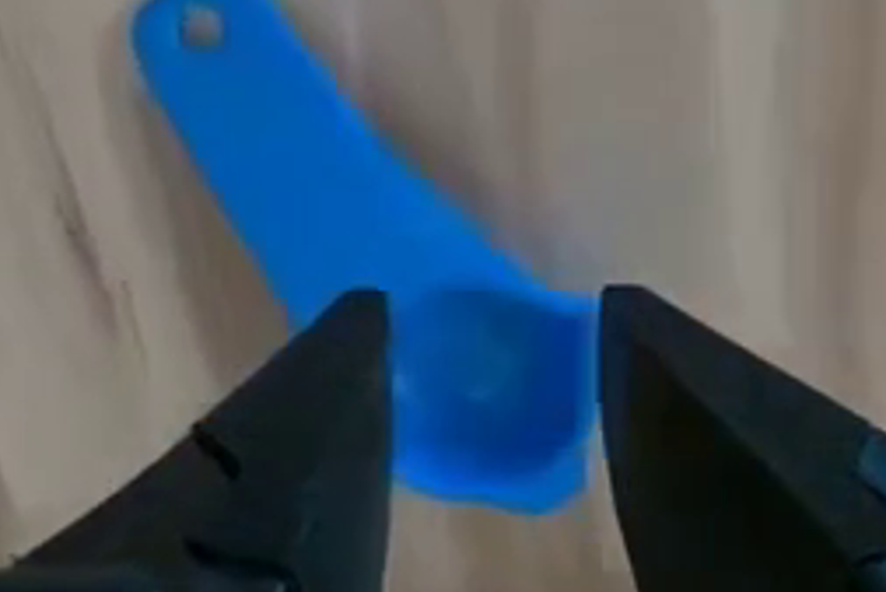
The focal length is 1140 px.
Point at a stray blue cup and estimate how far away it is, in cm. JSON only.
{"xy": [344, 222], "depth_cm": 23.0}
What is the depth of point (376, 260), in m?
0.232
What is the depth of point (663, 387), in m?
0.085
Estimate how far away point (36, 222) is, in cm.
25.0
